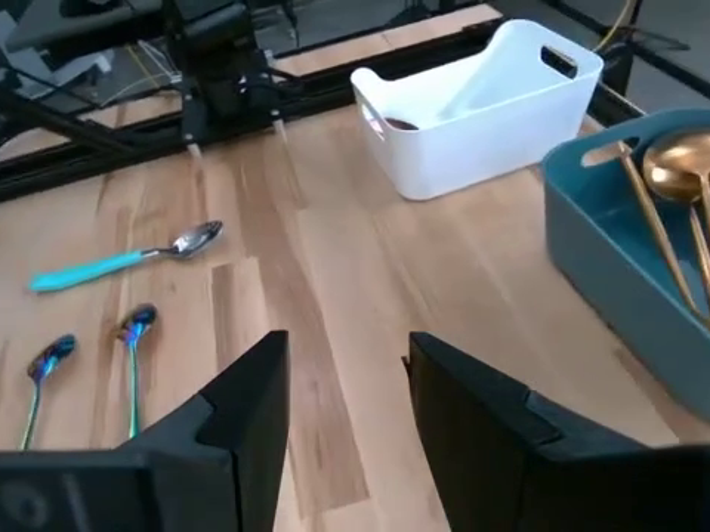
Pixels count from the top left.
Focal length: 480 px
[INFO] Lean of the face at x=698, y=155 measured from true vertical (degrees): 70
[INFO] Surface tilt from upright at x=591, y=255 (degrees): 9
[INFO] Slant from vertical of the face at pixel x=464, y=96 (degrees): 17
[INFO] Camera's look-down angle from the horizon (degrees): 47
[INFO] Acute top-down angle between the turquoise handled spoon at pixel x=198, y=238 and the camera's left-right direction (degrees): 17
